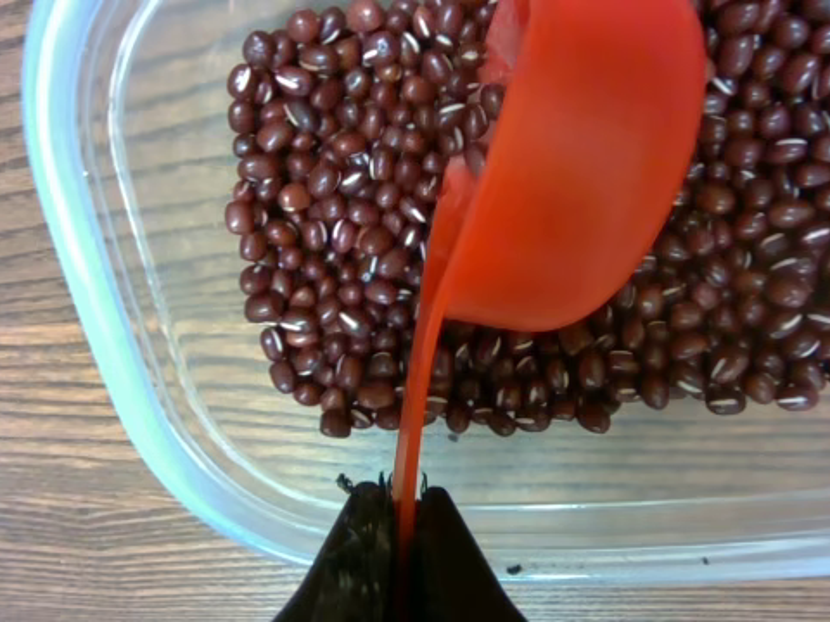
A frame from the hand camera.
Right or left: which way to slide the gripper toward the bowl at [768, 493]?
Options: right | left
right
How far does the hand have to reach forward to get level with the bowl?
Options: 10.7 cm | 1.9 cm | 3.3 cm | 5.9 cm
5.9 cm
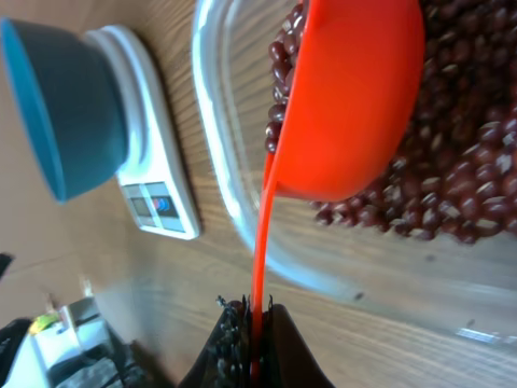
Right or left: which way to slide the gripper toward the blue bowl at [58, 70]?
Options: left | right
left
How far does the hand have to reach forward to get level with the blue bowl?
Options: 20.6 cm | 13.0 cm
20.6 cm
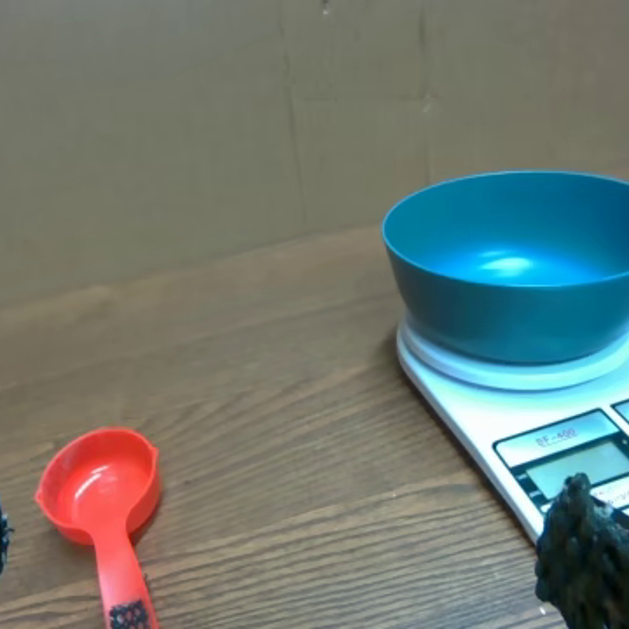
Right or left: which way to slide the gripper toward the red scoop?
Options: left | right
left
How far does the hand have to reach forward to get level with the blue bowl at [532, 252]?
Options: 31.5 cm | 56.1 cm | 17.7 cm | 10.0 cm
31.5 cm
